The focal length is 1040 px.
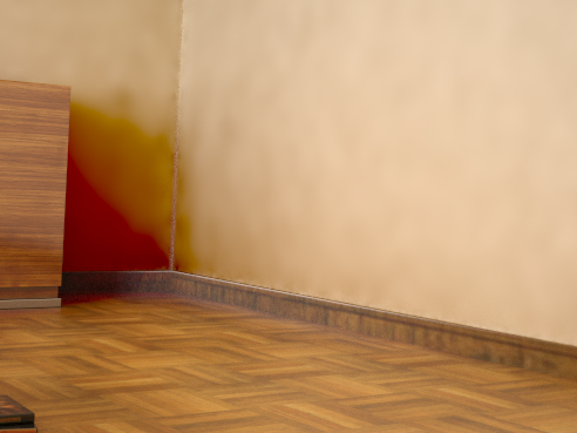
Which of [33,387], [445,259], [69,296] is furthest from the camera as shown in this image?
[69,296]

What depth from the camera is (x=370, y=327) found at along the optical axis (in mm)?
3890

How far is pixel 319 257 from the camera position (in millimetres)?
4128

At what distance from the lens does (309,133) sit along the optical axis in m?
4.18

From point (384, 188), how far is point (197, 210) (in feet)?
4.12

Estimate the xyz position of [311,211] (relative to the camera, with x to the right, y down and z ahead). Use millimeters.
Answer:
(89, -21, 4171)

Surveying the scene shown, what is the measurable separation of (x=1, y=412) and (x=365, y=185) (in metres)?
2.03

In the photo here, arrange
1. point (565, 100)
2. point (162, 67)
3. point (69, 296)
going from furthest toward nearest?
1. point (162, 67)
2. point (69, 296)
3. point (565, 100)

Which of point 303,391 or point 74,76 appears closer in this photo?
point 303,391

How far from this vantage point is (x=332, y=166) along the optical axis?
4.07 metres

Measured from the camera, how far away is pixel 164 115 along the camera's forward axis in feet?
16.2

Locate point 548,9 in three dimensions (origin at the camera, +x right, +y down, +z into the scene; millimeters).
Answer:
(806, -644, 3259)

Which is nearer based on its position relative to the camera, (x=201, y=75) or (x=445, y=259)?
(x=445, y=259)

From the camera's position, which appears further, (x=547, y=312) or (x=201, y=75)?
(x=201, y=75)

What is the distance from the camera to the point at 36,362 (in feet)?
9.77

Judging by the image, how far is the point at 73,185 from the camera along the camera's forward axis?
465cm

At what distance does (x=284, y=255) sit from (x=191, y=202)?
2.45 ft

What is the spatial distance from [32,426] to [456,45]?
206cm

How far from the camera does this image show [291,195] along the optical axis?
14.0ft

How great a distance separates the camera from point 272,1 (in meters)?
4.38

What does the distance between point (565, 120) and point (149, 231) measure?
2.29 meters

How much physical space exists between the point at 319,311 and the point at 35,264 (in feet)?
3.73

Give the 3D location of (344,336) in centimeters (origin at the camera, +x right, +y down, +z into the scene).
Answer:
(20, 42, 382)
